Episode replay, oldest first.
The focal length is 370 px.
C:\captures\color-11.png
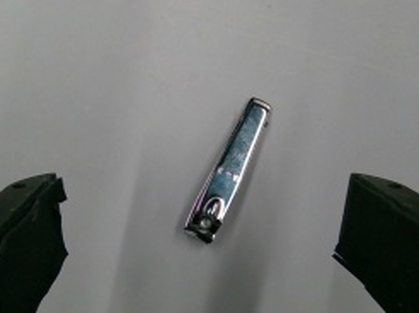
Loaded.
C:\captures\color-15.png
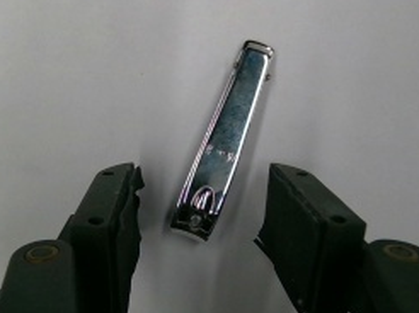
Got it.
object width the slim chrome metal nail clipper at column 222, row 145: 1.0 cm
